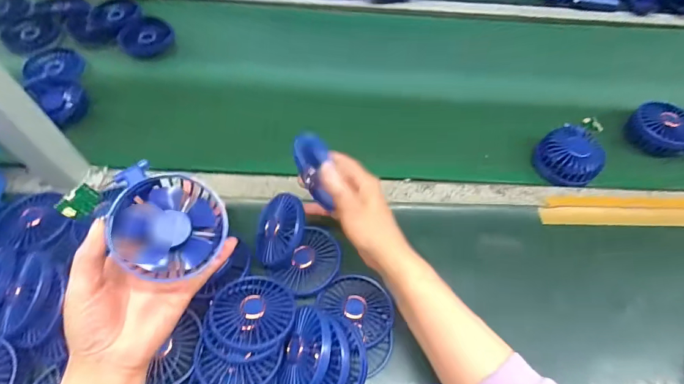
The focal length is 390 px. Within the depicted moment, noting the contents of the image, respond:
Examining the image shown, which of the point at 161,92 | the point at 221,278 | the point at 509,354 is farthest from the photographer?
the point at 161,92

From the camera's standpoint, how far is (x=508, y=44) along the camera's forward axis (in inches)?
28.60

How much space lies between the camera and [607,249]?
50.5cm

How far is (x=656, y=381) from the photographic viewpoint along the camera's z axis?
43.2 cm

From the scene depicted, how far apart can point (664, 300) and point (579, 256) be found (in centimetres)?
11.2

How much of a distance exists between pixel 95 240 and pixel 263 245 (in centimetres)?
19.1

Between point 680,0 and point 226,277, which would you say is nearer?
point 226,277

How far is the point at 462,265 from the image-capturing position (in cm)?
52.2

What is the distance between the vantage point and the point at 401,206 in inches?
20.30

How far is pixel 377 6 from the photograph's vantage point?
30.28 inches

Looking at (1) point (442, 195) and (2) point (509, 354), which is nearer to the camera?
(2) point (509, 354)

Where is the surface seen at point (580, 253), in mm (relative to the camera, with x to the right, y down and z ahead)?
(310, 80, 504)

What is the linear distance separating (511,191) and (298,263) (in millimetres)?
312

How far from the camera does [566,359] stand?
0.472 metres

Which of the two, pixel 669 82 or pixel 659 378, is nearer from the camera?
pixel 659 378

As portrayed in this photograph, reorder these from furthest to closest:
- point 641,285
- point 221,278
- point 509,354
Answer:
point 641,285 → point 221,278 → point 509,354

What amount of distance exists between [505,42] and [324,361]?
2.125 ft

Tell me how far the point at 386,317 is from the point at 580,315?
24.8 centimetres

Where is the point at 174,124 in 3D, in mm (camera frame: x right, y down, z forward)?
(-298, -120, 692)

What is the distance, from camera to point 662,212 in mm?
526

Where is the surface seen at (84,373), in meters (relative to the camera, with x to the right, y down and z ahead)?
(-0.198, 0.140, 0.298)

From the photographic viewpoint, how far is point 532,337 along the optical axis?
1.608 ft

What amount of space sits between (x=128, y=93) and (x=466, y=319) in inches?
23.62
